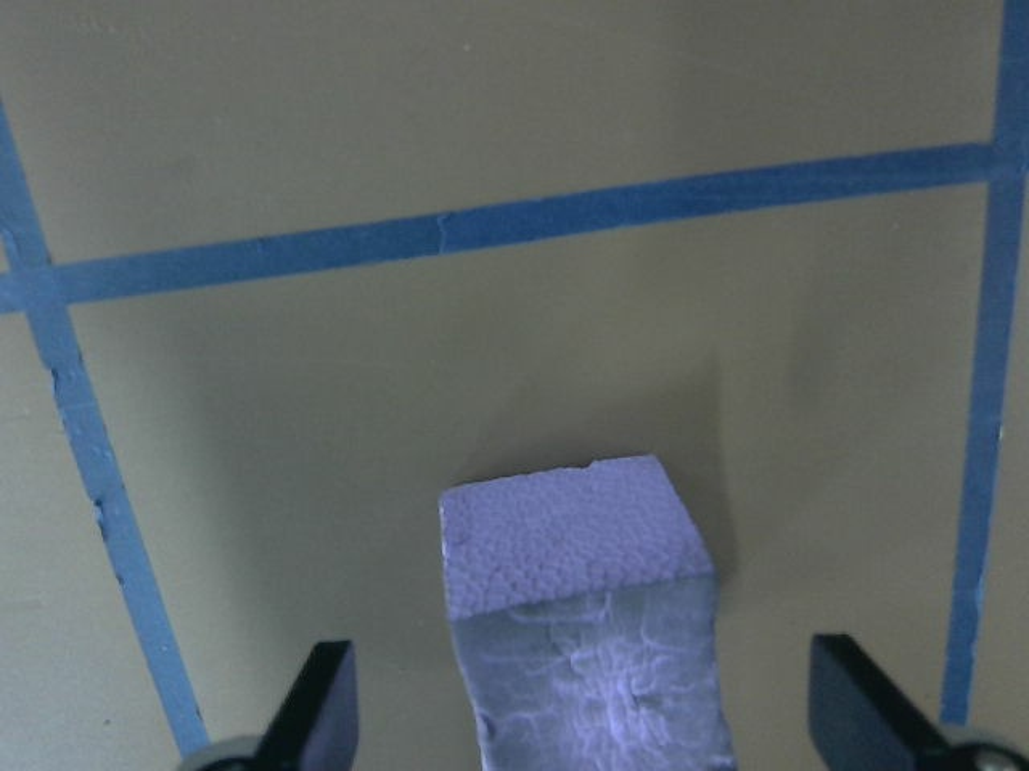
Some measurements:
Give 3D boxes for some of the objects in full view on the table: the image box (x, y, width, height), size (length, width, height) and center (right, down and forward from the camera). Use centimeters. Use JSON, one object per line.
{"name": "purple foam block", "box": [441, 456, 273, 164], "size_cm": [5.7, 0.5, 5.3], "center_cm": [1.1, 3.3, 17.9]}

